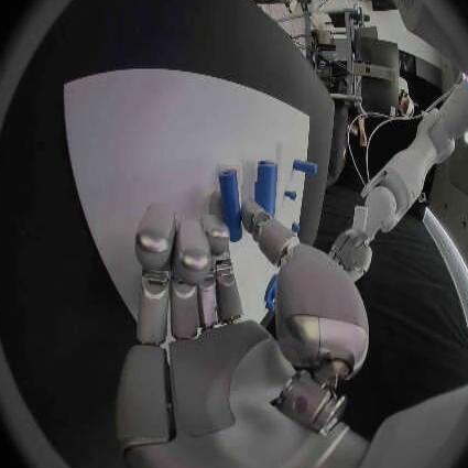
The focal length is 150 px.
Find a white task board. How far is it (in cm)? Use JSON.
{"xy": [138, 138], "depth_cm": 7.5}
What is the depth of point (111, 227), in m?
0.08
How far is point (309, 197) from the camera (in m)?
0.44
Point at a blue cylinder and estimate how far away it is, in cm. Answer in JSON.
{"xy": [267, 171], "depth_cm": 15.1}
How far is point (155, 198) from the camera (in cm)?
9.8
